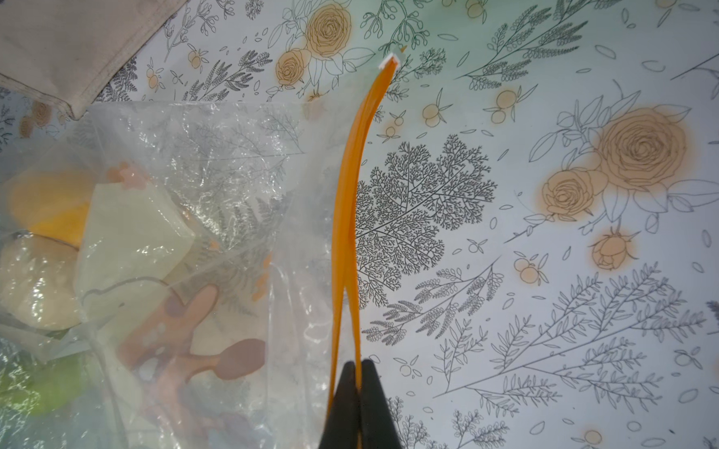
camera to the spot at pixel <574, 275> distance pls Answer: around 6.7 inches
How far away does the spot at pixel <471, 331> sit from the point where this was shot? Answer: around 7.4 inches
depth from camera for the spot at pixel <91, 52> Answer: around 10.7 inches
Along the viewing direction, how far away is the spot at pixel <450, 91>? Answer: around 7.4 inches
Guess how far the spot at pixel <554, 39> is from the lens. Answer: around 6.6 inches
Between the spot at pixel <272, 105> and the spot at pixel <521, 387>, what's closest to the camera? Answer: the spot at pixel <521, 387>
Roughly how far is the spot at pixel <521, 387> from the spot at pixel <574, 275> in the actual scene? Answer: around 3.0 inches
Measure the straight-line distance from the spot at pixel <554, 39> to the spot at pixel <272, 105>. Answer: around 8.1 inches
